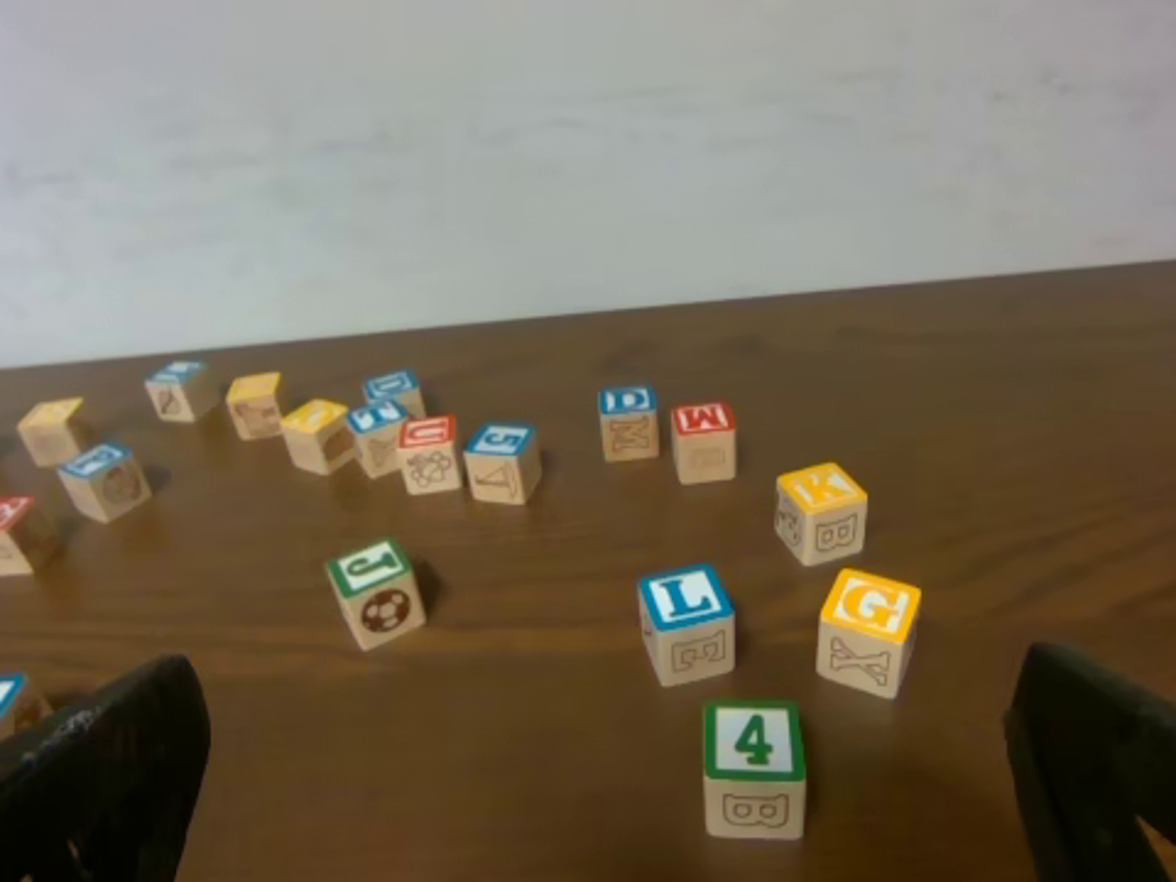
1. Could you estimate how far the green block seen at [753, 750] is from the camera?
244mm.
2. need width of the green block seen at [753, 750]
30mm.
